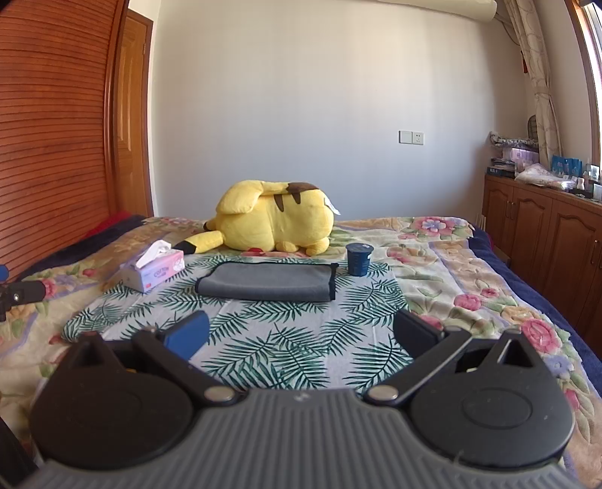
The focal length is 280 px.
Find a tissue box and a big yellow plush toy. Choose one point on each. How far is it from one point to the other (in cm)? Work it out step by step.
Tissue box: at (164, 267), depth ≈ 59.9 cm
Big yellow plush toy: at (268, 216), depth ≈ 84.3 cm
Difference across the image ≈ 26.3 cm
Depth difference = 84.3 − 59.9 = 24.4 cm
Straight-line distance = √(difference across the image² + depth difference²) = √(26.3² + 24.4²) = 35.9 cm
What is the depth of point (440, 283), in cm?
63.3
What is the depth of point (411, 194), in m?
1.729
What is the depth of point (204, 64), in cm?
157.3
